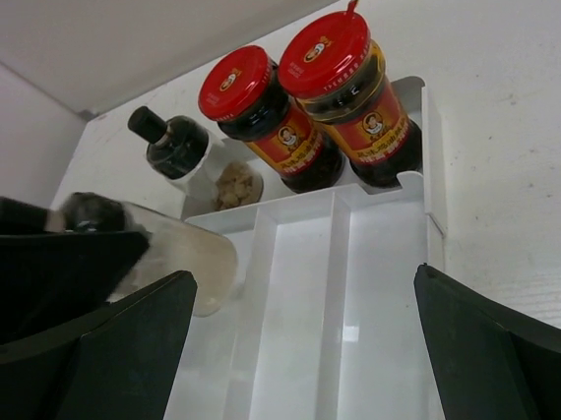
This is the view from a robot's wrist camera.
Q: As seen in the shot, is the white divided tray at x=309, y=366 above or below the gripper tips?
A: Below
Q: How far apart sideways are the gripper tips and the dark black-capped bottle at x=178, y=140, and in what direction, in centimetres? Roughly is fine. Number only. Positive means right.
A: -12
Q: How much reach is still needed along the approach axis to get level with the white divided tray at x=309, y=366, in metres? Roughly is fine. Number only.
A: 0.03
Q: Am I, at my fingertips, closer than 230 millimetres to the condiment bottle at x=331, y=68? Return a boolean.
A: True
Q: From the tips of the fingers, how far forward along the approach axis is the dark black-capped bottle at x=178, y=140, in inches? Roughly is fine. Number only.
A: 8
